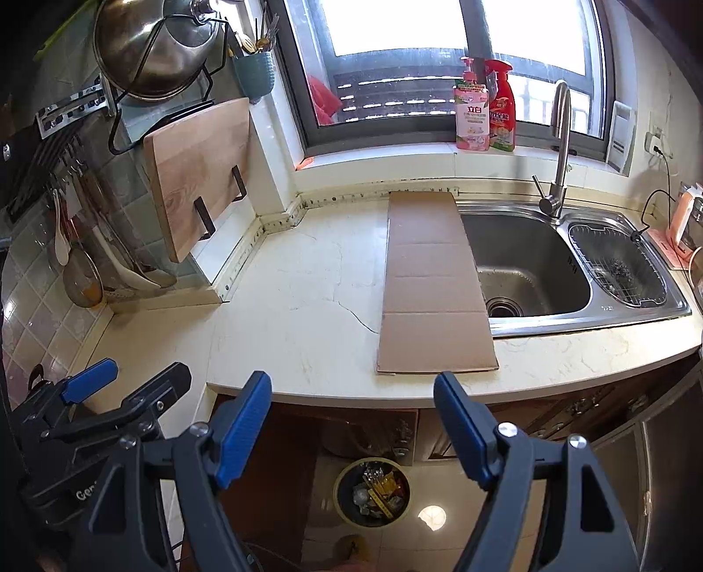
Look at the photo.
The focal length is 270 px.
Work out whether the pink bottle @ (x=472, y=110) or the wooden cutting board @ (x=198, y=176) is the more distant one.
Answer:
pink bottle
Depth estimate for the sink @ (x=527, y=264), please. I need it in m. Round it. Number only.
Answer:
0.64
How much distance separates the camera from the red spray bottle @ (x=502, y=106)? I need it in m. Round it. Number only.
Answer:
0.48
Does the spot at (x=191, y=217) appear closer to the camera than the spot at (x=529, y=231) in this picture?
Answer:
yes
